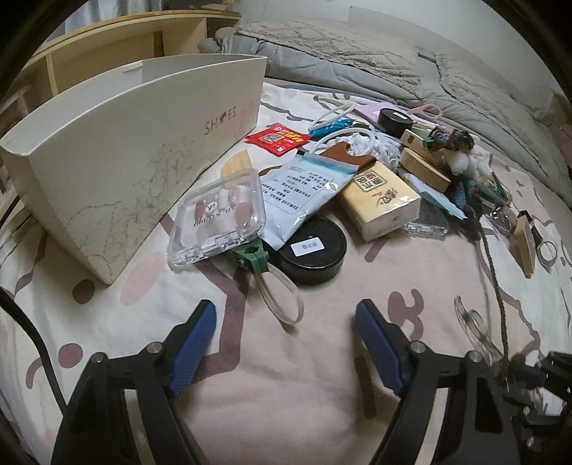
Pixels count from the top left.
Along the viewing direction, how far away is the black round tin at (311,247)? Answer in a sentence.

That's 5.7 inches.

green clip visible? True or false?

True

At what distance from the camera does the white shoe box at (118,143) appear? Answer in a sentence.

It's roughly 3.7 inches from the lens.

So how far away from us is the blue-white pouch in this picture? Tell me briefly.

Around 6.7 inches.

